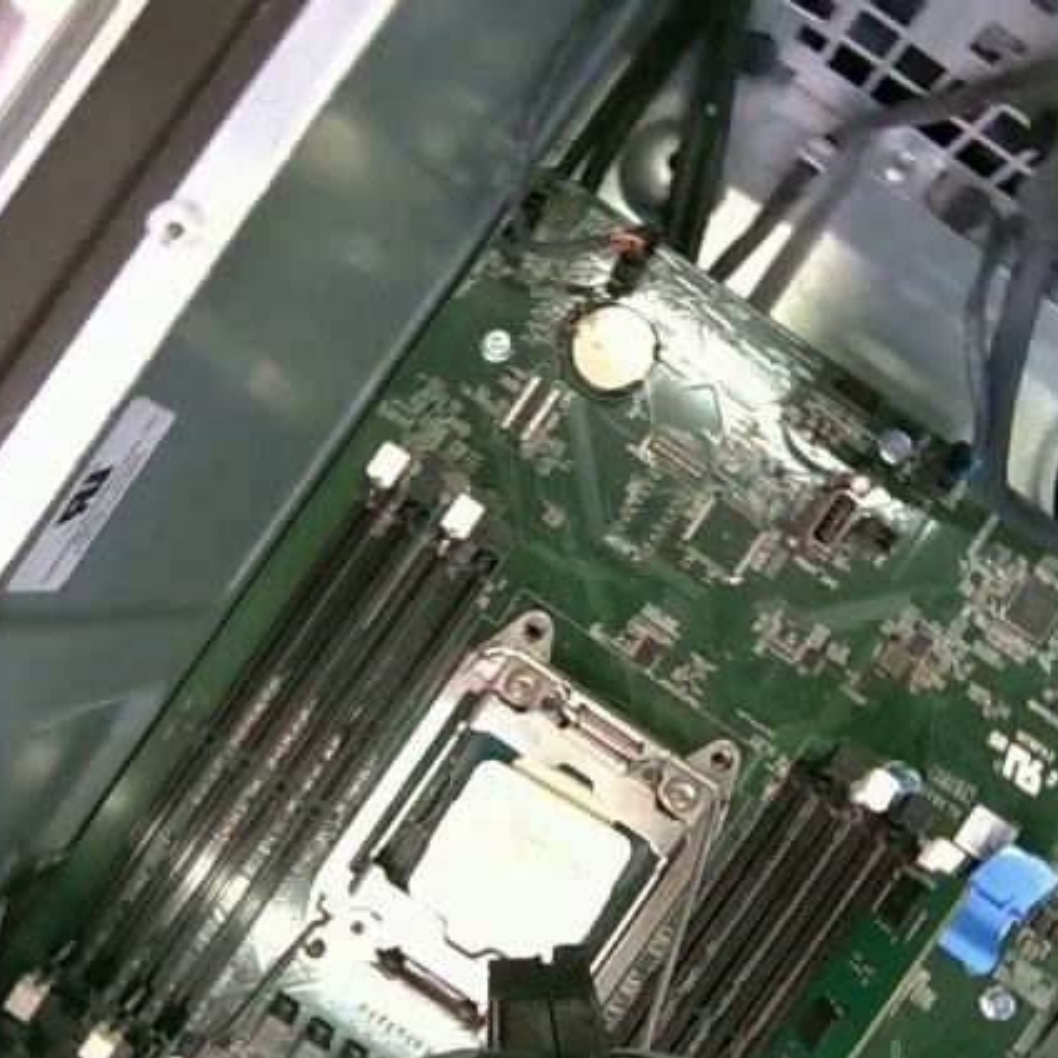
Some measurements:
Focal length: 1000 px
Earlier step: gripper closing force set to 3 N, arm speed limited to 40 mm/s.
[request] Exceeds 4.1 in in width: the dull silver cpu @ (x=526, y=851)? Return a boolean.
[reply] false
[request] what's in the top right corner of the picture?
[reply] A metal vent grille
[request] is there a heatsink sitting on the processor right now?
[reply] No, it's uncovered.
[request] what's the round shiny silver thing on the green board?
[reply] It's a coin cell battery.
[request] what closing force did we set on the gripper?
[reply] The gripper closing force was set to 3 N.
